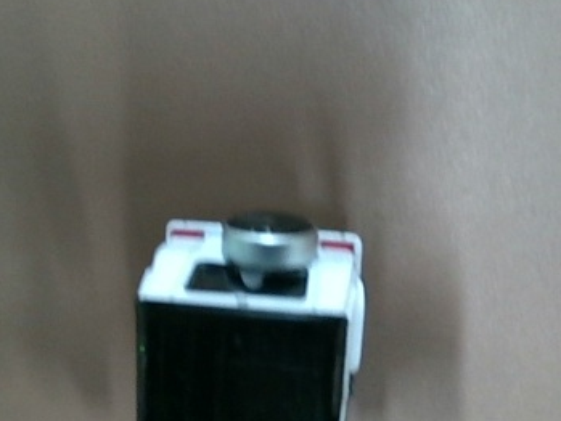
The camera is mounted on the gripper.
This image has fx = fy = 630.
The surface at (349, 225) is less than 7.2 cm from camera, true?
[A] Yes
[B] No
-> [B] No
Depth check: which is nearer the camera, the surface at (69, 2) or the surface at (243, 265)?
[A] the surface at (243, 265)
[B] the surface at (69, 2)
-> [A] the surface at (243, 265)
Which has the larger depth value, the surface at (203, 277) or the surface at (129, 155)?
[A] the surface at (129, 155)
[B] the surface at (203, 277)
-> [A] the surface at (129, 155)
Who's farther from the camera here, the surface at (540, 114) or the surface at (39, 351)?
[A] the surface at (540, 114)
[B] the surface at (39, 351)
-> [B] the surface at (39, 351)
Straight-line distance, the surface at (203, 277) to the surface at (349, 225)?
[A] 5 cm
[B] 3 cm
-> [A] 5 cm
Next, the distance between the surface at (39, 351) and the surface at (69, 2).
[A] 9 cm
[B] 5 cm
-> [A] 9 cm
